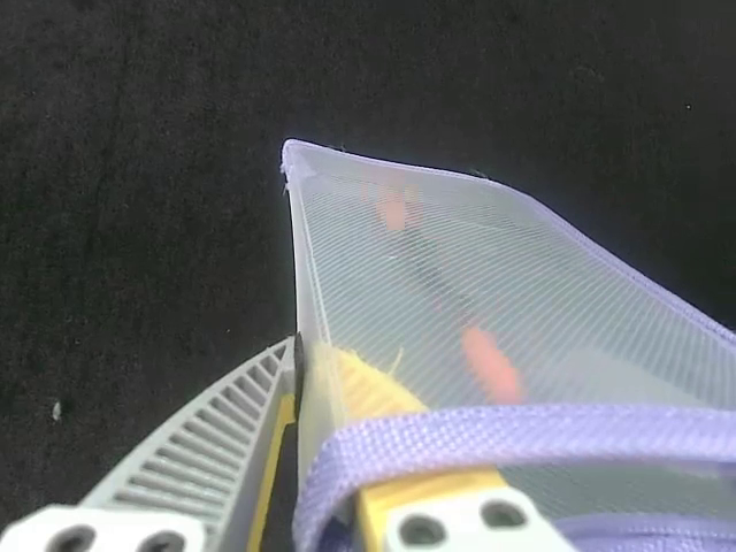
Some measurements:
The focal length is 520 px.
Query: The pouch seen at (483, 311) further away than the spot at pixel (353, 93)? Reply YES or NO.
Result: NO
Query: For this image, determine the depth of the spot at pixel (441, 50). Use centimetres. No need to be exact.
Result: 29 cm
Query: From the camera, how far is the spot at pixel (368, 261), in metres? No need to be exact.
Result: 0.23 m
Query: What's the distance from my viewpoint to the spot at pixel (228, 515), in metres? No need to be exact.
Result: 0.08 m
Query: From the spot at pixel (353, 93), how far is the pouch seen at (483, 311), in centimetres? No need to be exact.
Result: 14 cm
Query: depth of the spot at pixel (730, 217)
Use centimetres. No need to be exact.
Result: 31 cm
